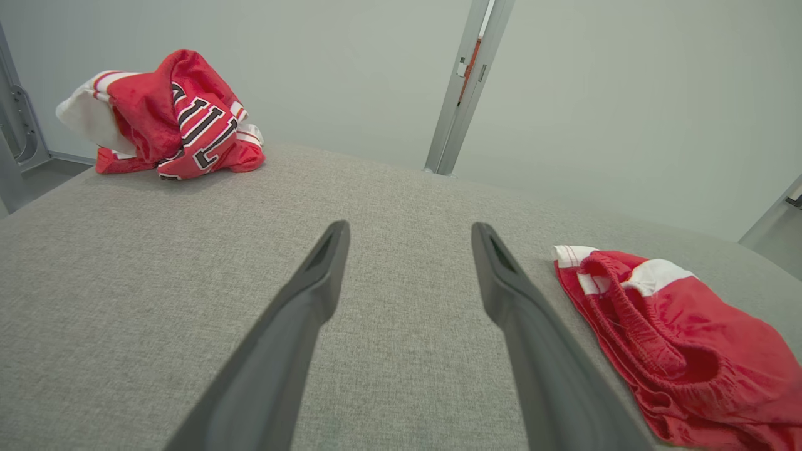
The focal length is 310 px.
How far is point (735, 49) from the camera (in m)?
0.619
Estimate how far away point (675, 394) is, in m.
0.185
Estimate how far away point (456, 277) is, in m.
0.259
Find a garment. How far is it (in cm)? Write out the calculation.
Location: (163, 116)
Opposite edges: (152, 72), (165, 177)
Size in the image = √((165 - 152)² + (177 - 72)²) = 106 px
Actual size ≈ 8.9 cm
Depth = focal length × actual size / size in the image = 310 × 8.9 / 106 = 26.0 cm
